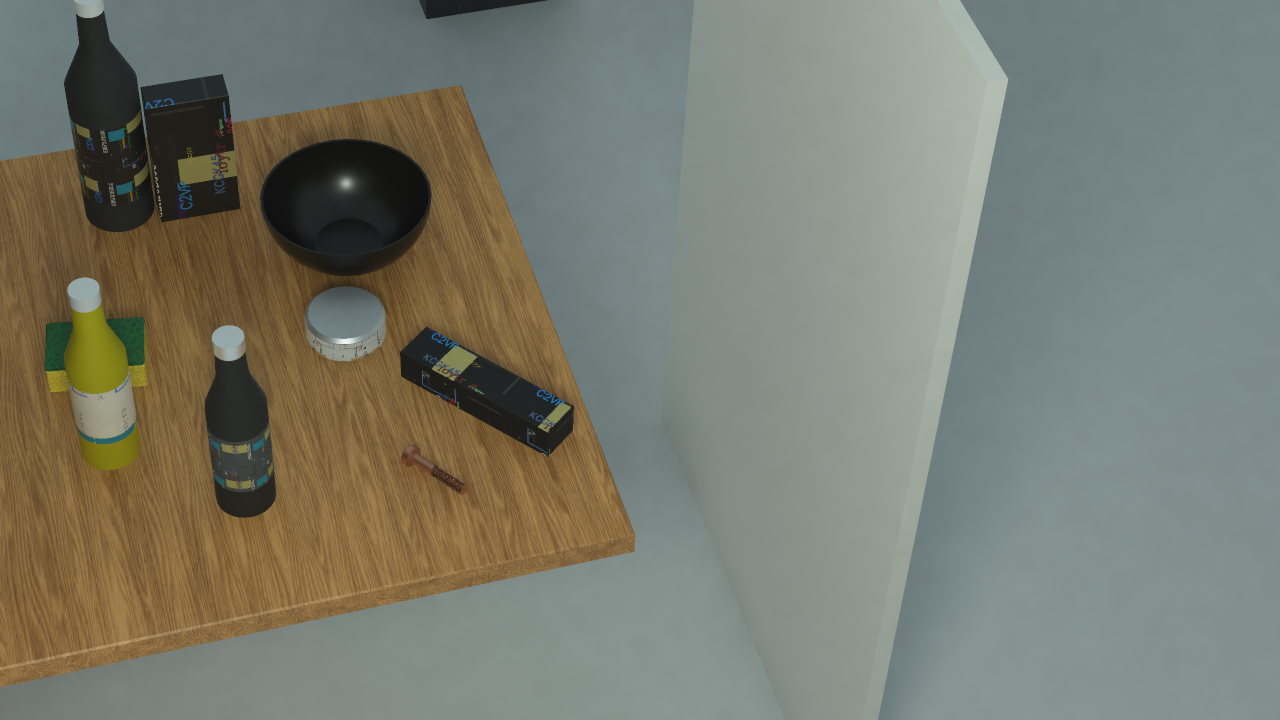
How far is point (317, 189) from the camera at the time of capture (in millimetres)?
2722

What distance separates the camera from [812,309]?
2.701m

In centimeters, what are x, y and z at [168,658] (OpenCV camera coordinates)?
(-61.1, 38.7, 315.9)

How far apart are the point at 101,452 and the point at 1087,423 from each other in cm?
159.2

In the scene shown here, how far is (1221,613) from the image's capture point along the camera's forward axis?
10.782ft

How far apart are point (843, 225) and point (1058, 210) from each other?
4.412ft

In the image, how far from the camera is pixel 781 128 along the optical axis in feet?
8.814

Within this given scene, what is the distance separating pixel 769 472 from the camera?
9.812 feet

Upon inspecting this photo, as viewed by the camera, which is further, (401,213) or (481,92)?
(481,92)

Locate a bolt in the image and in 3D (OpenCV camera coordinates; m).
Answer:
[431,469], at (-0.211, 0.111, 2.465)

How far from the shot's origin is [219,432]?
92.22 inches

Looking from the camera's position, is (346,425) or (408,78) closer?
(346,425)

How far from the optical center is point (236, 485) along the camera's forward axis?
7.859ft

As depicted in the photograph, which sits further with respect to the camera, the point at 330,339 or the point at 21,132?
the point at 21,132

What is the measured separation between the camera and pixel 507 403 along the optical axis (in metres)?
2.498

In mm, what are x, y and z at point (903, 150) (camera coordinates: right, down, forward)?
(252, -200, 2333)

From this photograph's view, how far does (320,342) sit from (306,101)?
4.639ft

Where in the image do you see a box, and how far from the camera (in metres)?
(487, 391), 2.508 metres

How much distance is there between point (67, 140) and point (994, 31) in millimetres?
1534
